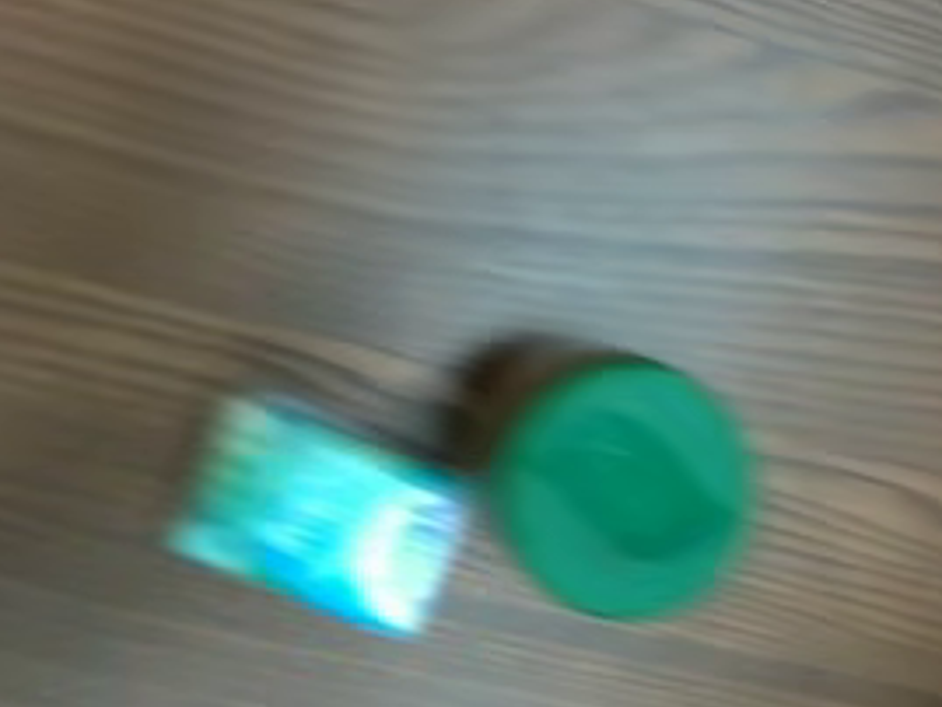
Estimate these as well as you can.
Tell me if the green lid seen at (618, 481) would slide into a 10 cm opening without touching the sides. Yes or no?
Yes.
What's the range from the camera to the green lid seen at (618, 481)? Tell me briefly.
Around 27.9 cm.
